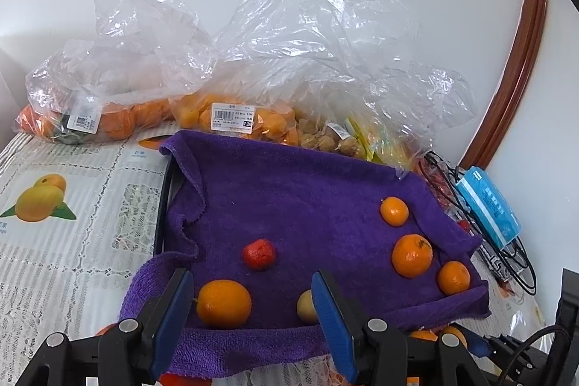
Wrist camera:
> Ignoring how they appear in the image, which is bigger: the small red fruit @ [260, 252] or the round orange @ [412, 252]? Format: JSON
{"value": "round orange"}
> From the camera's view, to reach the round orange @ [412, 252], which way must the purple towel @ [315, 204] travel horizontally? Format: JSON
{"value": "right"}
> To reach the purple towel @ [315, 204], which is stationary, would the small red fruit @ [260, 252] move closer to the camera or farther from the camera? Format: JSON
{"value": "farther"}
